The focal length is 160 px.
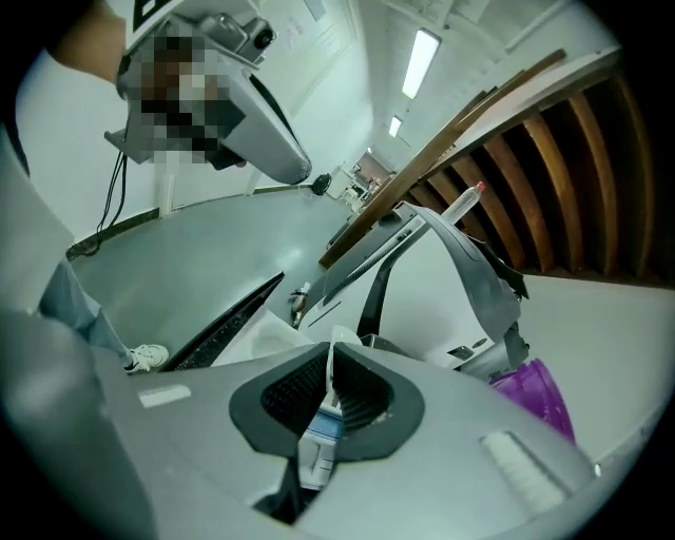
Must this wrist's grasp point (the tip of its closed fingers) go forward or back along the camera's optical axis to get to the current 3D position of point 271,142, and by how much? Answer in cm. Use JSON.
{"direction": "back", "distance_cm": 3.2}

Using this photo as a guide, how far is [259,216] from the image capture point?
1636 mm

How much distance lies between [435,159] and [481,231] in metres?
0.756

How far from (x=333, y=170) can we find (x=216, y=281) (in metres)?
3.757

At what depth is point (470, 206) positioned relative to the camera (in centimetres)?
49.5

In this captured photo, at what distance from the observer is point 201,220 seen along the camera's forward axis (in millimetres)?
1083

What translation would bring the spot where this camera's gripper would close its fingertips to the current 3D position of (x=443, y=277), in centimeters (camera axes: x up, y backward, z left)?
(2.2, -24.0, -27.3)

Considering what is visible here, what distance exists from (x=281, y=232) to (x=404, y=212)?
4.632 ft

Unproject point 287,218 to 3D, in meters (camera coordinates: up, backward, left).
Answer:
(0.596, -1.965, 0.612)

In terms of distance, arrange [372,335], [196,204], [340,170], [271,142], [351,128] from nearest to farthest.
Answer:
1. [271,142]
2. [372,335]
3. [196,204]
4. [351,128]
5. [340,170]

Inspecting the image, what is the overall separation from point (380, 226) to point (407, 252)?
0.292 metres

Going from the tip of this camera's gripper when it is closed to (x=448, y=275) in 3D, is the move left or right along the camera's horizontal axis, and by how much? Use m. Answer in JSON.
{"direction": "right", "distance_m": 0.282}

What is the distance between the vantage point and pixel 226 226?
4.048 ft

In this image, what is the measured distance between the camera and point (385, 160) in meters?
3.935

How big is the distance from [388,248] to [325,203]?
10.440 ft

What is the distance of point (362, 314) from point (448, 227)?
0.387 meters

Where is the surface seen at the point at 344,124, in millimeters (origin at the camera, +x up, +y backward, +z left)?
(2391, -2201, -160)

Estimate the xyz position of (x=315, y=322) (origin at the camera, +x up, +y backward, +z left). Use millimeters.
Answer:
(-259, -696, 87)

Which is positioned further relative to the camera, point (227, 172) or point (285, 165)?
point (227, 172)

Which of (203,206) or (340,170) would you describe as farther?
(340,170)

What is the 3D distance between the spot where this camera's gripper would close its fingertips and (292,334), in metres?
0.098

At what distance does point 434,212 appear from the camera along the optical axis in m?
0.520

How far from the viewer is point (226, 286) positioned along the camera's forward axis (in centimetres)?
93.1

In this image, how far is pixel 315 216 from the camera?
2578 mm

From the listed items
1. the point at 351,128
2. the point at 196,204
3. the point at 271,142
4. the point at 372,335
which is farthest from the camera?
the point at 351,128

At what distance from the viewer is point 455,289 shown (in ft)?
1.052

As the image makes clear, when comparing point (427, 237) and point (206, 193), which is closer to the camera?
point (427, 237)
